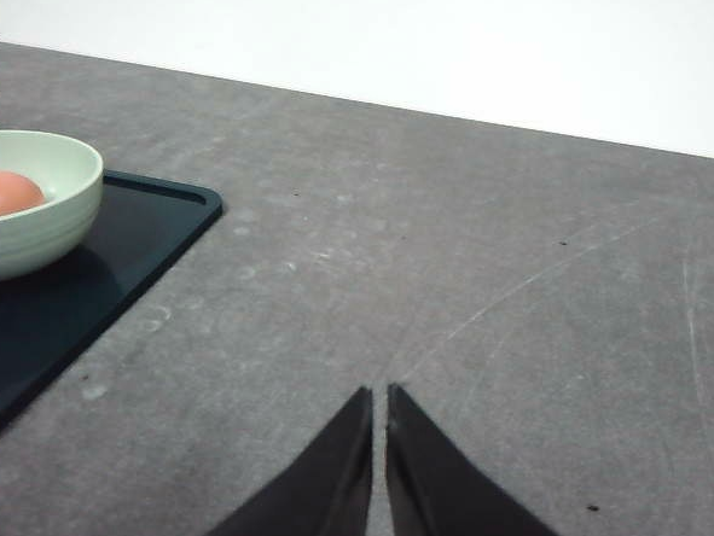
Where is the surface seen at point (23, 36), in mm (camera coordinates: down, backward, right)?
(-319, -774, -459)

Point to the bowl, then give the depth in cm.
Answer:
(36,215), 29.2 cm

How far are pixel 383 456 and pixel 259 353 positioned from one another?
9.3 centimetres

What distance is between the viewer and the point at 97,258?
0.36 metres

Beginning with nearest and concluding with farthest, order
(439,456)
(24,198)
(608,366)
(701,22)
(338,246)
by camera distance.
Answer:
(439,456) → (608,366) → (24,198) → (338,246) → (701,22)

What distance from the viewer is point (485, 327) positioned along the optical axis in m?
0.34

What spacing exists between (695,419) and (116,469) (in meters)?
0.29

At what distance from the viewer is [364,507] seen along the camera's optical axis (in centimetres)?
10.0

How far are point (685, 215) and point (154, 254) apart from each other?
1.531ft

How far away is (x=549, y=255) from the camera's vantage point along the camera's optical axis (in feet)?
1.39

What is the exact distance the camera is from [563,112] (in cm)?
67.1

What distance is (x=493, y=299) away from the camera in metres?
0.36

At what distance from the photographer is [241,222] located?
16.69 inches

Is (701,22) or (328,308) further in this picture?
(701,22)

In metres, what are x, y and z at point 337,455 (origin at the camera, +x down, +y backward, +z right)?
(0.031, -0.091, -0.003)

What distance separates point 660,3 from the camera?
59.3cm

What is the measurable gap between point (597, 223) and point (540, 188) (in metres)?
0.07

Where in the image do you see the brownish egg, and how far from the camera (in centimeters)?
[6,193], 33.4 centimeters

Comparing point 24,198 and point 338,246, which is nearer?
point 24,198

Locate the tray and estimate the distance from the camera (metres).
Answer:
(116, 268), 0.353 metres
